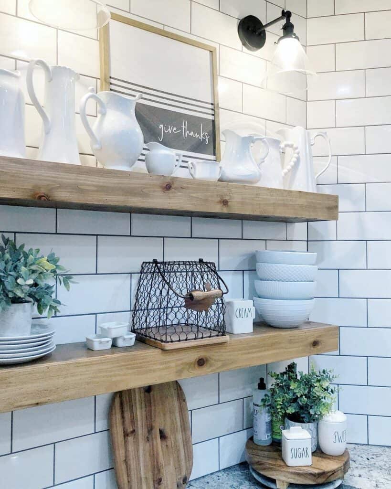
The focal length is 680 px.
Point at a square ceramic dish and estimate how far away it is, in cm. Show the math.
Pixel: (114, 329)
Endpoints: (100, 330), (128, 327)
Span in pixels = √((128 − 100)² + (330 − 327)²) = 28 px
Actual span ≈ 6.8 cm
Distance = focal length × actual span / span in pixels = 680 × 6.8 / 28 = 165.1 cm
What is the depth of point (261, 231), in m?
2.124
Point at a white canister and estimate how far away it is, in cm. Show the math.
Pixel: (332, 433)
Endpoints: (331, 454), (334, 410)
Span in pixels = √((334 − 331)² + (454 − 410)²) = 44 px
Actual span ≈ 12.7 cm
Distance = focal length × actual span / span in pixels = 680 × 12.7 / 44 = 196.3 cm
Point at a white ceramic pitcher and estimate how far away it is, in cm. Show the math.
Pixel: (56, 112)
Endpoints: (42, 59), (62, 162)
Span in pixels = √((62 − 42)² + (162 − 59)²) = 105 px
Actual span ≈ 25.2 cm
Distance = focal length × actual span / span in pixels = 680 × 25.2 / 105 = 163.2 cm
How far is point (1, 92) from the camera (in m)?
1.536
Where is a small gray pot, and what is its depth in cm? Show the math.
Pixel: (308, 428)
Endpoints: (285, 418), (317, 438)
Span in pixels = √((317 − 285)² + (438 − 418)²) = 38 px
Actual span ≈ 11.0 cm
Distance = focal length × actual span / span in pixels = 680 × 11.0 / 38 = 196.8 cm
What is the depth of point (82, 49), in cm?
178.0
